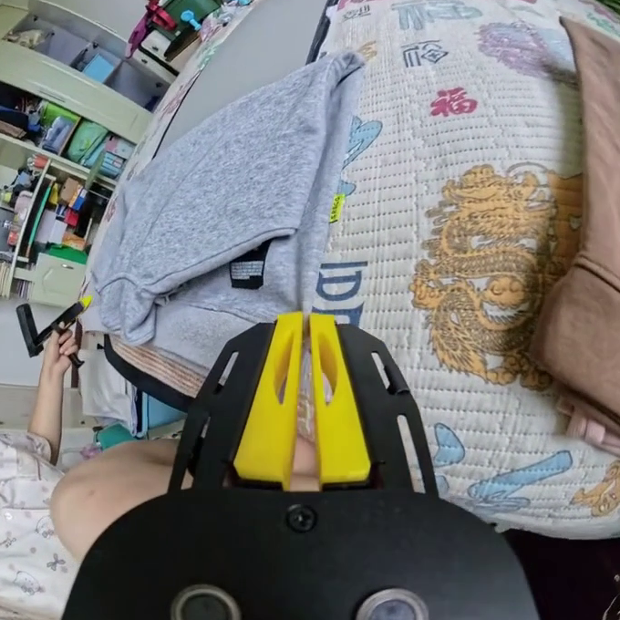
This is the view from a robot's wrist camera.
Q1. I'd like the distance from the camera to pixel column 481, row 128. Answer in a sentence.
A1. Measured from the camera, pixel column 481, row 128 is 25.6 cm away.

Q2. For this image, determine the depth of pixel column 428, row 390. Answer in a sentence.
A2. Pixel column 428, row 390 is at a depth of 24.8 cm.

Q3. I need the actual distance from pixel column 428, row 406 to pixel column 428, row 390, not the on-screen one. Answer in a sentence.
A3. distance from pixel column 428, row 406 to pixel column 428, row 390 is roughly 1.7 cm

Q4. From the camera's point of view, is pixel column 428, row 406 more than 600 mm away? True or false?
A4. false

